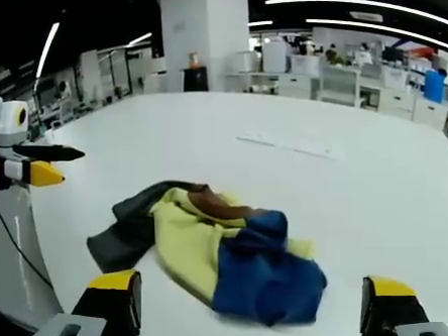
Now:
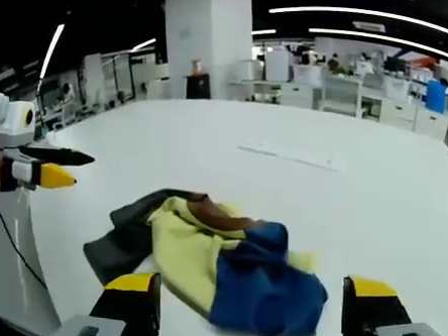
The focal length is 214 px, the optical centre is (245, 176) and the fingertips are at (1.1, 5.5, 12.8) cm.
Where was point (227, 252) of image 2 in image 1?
[228, 240]
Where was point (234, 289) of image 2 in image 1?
[235, 276]
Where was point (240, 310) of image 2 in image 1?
[241, 296]
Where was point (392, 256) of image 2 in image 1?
[390, 245]
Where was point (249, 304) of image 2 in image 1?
[250, 290]
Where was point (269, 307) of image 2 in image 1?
[270, 293]
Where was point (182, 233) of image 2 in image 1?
[183, 223]
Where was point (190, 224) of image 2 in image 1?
[191, 214]
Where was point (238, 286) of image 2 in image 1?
[239, 273]
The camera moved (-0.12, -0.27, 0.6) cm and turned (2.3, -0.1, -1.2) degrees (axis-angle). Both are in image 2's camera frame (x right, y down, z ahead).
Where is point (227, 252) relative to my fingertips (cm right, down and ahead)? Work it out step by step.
Match in image 1: (228, 240)
Lens distortion: small
Corrected for the turn = (228, 240) rotated by (-2.3, 0.1, 1.2) degrees = (227, 249)
Shift in y = 249 - 252 = -3 px, too small to triangulate
Estimated depth ≈ 23.3 cm
Right of the camera ≈ -2.0 cm
Down from the camera ≈ 8.7 cm
Offset = (right, down, depth) - fingertips = (-2.0, 8.7, 23.3) - (1.1, 5.5, 12.8) = (-3.1, 3.2, 10.5) cm
If I closed now, would that point be between the fingertips? no
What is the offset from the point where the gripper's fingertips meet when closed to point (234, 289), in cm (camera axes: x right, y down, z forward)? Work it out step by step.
Match in image 1: (235, 276)
Lens distortion: too large to triangulate
Estimated depth ≈ 20.1 cm
Right of the camera ≈ -1.1 cm
Down from the camera ≈ 11.8 cm
Offset = (right, down, depth) - fingertips = (-1.1, 11.8, 20.1) - (1.1, 5.5, 12.8) = (-2.2, 6.3, 7.3) cm
If I closed now, would that point be between the fingertips? no
